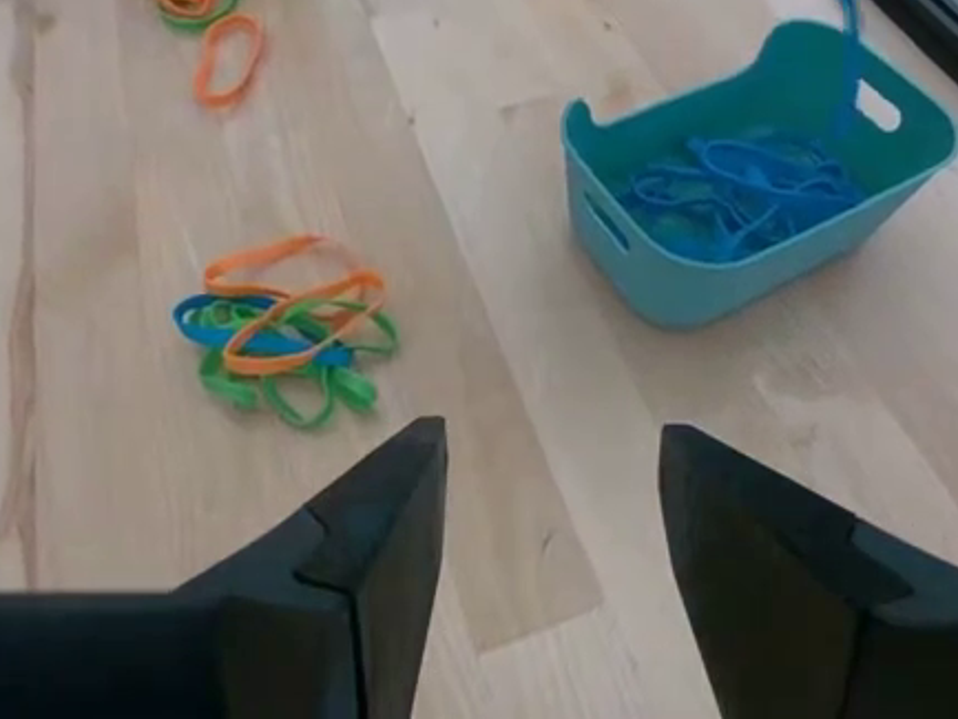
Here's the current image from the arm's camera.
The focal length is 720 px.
The teal basket seen at x=782, y=96 is how far from the camera?
=> approximately 35.3 cm
in my own camera frame should I move up or down so I'm pointing straight at the teal basket seen at x=782, y=96
=> up
The teal basket seen at x=782, y=96, left or right of the fingertips, and how much?
=> 13.2 cm to the right
